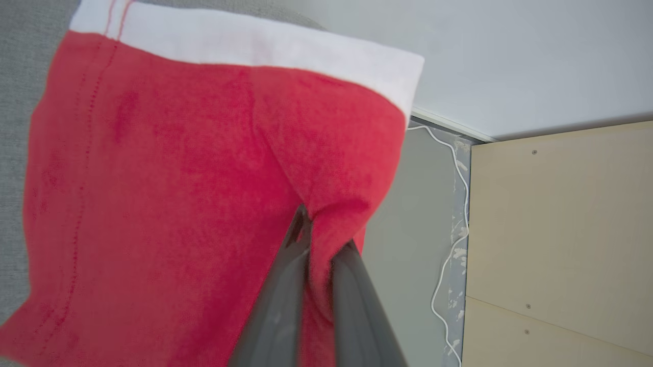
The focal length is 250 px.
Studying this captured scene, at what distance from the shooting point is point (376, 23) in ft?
0.942

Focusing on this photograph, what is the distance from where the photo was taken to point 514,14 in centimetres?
24.5

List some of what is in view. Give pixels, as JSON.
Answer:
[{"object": "light wooden cabinet", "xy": [561, 230]}, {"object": "white cable", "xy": [450, 255]}, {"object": "garment", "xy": [169, 193]}]

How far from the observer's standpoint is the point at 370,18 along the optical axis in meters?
0.282
